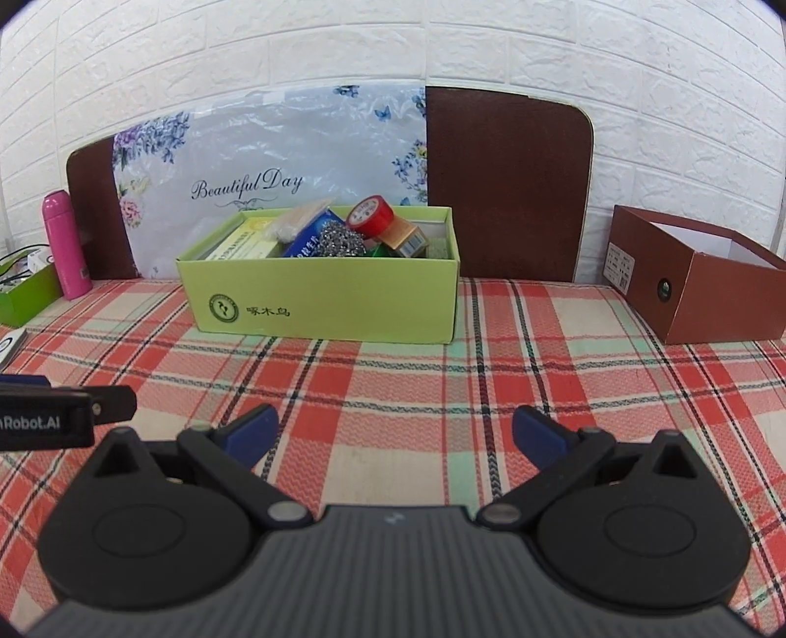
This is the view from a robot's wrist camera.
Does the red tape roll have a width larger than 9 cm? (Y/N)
N.
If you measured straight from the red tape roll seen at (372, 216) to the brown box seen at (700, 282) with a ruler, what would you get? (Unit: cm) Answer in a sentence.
The direct distance between the red tape roll seen at (372, 216) and the brown box seen at (700, 282) works out to 34.9 cm.
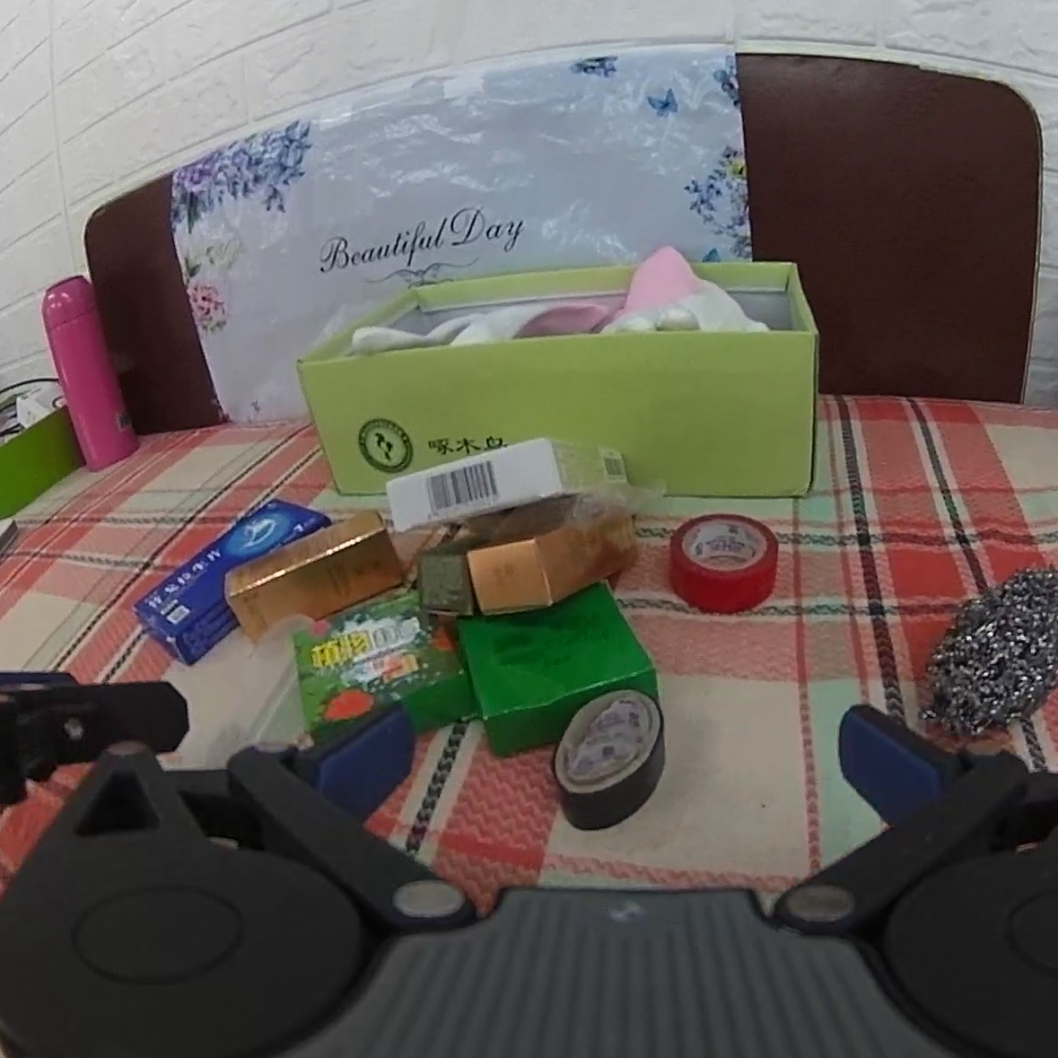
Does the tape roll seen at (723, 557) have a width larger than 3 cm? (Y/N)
Y.
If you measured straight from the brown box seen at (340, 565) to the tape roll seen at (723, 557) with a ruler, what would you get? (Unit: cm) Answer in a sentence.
The direct distance between the brown box seen at (340, 565) and the tape roll seen at (723, 557) works out to 16.9 cm.
